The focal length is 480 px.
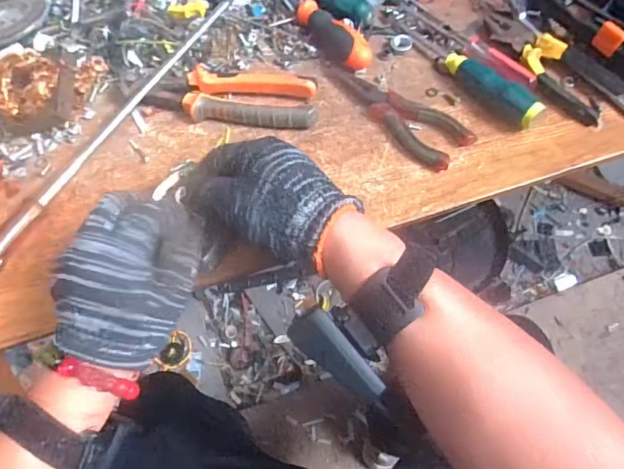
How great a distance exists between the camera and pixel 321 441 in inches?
38.74

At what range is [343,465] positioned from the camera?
3.157 ft

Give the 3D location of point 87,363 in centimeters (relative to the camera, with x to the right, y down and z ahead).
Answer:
(-14.6, 8.4, 31.0)

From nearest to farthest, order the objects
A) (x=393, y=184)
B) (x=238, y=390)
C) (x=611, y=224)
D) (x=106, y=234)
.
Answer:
(x=106, y=234), (x=393, y=184), (x=238, y=390), (x=611, y=224)

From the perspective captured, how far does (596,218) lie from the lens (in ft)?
4.020

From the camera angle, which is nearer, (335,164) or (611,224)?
(335,164)

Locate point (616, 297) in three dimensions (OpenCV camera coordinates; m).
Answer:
(0.706, 0.145, 1.105)

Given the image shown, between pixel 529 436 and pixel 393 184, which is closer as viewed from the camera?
pixel 529 436

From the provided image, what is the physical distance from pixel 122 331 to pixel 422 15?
0.445 meters

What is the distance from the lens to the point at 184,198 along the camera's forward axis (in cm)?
37.8

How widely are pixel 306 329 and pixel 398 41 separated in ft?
1.115

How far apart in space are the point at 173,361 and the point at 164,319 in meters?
0.817

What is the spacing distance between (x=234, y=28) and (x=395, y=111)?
8.49 inches

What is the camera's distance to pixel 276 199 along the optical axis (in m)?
0.310

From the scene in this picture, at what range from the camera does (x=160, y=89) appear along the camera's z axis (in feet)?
1.572

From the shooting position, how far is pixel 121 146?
476 mm

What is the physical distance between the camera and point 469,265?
115.6 cm

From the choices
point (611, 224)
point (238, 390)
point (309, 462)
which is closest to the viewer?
point (309, 462)

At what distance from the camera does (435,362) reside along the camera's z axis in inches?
10.92

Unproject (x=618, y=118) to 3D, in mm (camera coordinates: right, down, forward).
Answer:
(289, -109, 450)

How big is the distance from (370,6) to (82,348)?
434mm

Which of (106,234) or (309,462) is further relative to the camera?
(309,462)

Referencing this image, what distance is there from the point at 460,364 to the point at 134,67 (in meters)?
0.443
